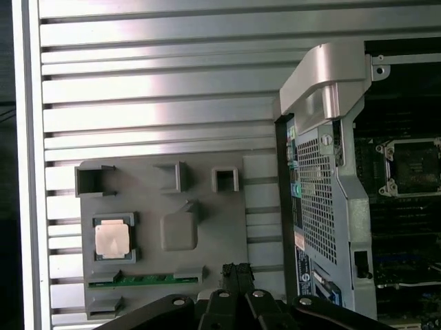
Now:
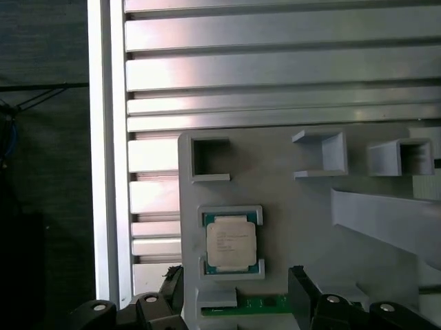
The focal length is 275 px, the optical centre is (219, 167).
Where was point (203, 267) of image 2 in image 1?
[94, 255]
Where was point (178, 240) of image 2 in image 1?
[80, 237]
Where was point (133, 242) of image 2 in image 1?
[49, 239]
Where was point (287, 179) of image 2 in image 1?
[155, 193]
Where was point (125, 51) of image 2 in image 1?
[43, 103]
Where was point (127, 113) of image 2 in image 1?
[45, 147]
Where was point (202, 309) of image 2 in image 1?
[90, 283]
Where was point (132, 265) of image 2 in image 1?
[49, 255]
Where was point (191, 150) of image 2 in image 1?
[77, 176]
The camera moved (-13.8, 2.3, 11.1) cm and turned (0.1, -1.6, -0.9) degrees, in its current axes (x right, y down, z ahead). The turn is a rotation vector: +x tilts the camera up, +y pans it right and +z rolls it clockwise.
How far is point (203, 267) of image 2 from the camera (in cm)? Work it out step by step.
Same point in image 1: (94, 255)
Lens distortion: small
With the camera's turn undone = (94, 255) rotated by (-0.1, 1.6, 0.9) degrees = (102, 253)
Shift in x = 102 - 203 = -101 px
Pixels from centre = 102 - 219 = -117 px
Depth = (focal length * move right - pixels from centre * move ahead) / shift = (275 * (-13.8) - (-117) * 11.1) / (-101) = (-3795 - (-1298.7)) / (-101) = -2496.3 / (-101) = 24.7 cm
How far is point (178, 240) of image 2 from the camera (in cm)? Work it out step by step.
Same point in image 1: (80, 237)
Lens distortion: small
With the camera's turn undone = (80, 237) rotated by (-0.1, 1.6, 0.9) degrees = (88, 234)
Shift in x = 88 - 178 = -90 px
Pixels from centre = 88 - 219 = -131 px
Depth = (focal length * move right - pixels from centre * move ahead) / shift = (275 * (-13.8) - (-131) * 11.1) / (-90) = (-3795 - (-1454.1)) / (-90) = -2340.9 / (-90) = 26.0 cm
